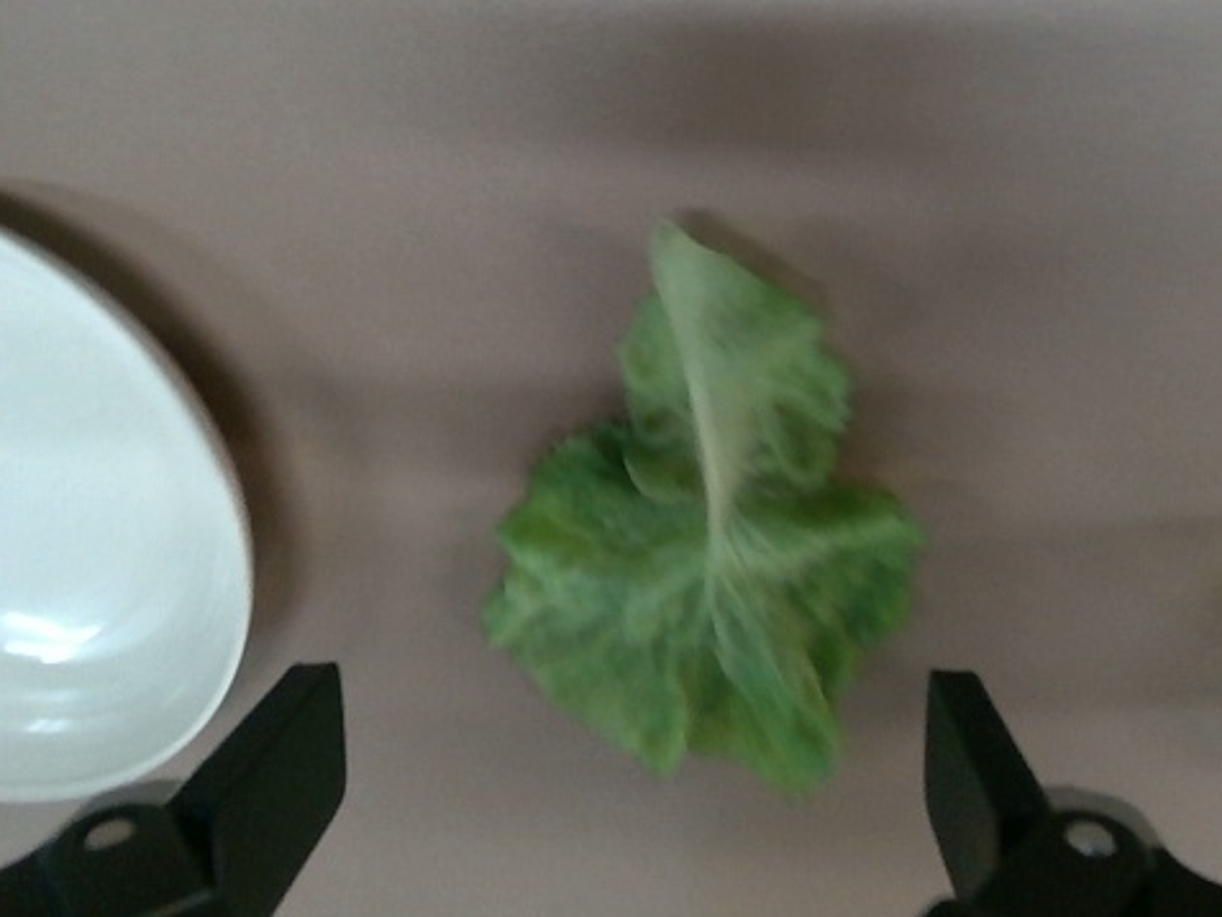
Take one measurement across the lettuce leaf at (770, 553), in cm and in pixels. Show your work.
True size ≈ 10.8 cm
Edge pixels: (564, 443), (898, 622)
Size in the image = sqrt((898 - 564)^2 + (622 - 443)^2) = 379 px
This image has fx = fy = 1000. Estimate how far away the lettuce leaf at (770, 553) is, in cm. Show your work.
Depth = focal length * true size / size in the image = 1000 * 10.8 / 379 = 28.5 cm
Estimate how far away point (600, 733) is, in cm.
31.2
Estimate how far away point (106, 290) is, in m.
0.27
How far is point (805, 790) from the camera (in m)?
0.31
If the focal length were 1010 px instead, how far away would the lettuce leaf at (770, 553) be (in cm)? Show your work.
Depth = focal length * true size / size in the image = 1010 * 10.8 / 379 = 28.8 cm
